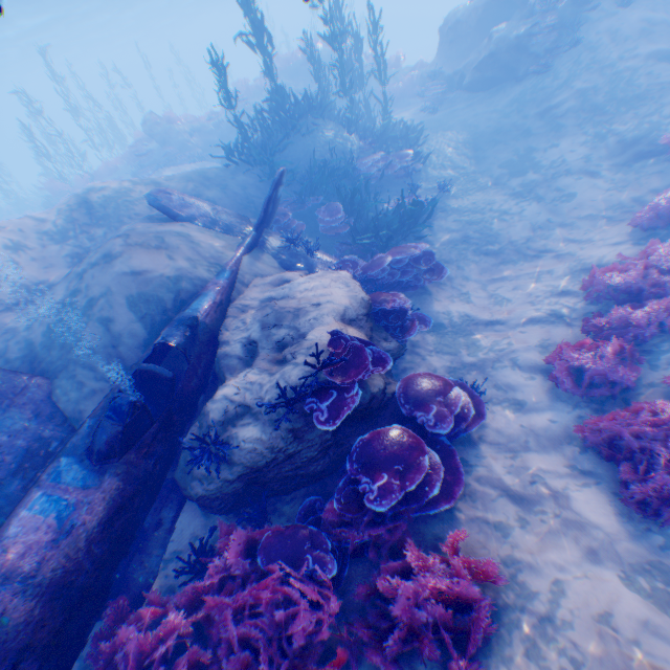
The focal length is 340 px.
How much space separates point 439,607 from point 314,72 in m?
16.6

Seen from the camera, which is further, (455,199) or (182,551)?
(455,199)

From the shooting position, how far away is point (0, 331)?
6867 millimetres

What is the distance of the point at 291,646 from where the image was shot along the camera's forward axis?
3.54 metres

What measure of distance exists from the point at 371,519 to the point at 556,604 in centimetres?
213

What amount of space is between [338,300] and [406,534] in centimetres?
354

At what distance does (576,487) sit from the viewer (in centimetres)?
469

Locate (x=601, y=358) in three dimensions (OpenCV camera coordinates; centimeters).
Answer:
(429, 38, 539)

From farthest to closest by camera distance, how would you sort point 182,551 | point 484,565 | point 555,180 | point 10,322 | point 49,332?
point 555,180
point 10,322
point 49,332
point 182,551
point 484,565

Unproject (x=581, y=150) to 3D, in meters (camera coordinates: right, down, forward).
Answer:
(7.84, -5.88, 10.66)

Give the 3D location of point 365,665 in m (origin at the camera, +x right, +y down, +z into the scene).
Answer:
(0.32, 3.46, 3.51)

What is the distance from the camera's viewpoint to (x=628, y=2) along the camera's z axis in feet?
38.6

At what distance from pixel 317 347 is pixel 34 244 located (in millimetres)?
8850

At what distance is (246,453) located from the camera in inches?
186

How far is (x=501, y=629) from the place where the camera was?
11.4ft

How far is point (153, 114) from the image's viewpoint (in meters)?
19.9

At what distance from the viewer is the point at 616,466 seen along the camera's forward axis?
4.63m

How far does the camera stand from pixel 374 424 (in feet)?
17.5

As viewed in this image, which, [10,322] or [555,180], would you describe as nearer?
[10,322]

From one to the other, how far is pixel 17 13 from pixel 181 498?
45.1 metres

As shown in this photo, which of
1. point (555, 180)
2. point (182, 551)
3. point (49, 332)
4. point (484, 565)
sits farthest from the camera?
point (555, 180)

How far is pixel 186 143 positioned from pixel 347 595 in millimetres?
23089

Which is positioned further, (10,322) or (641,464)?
(10,322)
